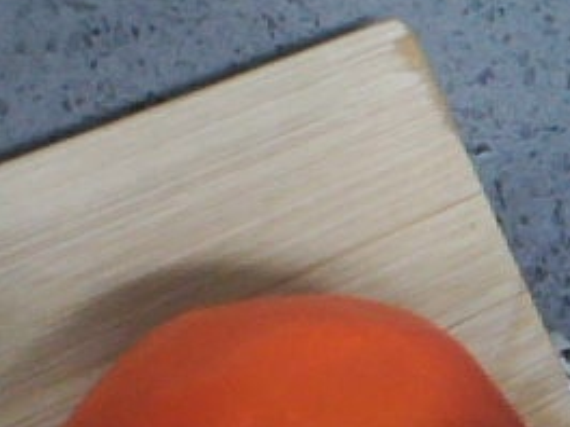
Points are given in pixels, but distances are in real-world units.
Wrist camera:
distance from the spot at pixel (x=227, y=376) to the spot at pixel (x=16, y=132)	3 inches
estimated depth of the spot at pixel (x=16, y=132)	7 inches
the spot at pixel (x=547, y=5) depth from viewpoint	8 inches
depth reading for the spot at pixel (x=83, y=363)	7 inches
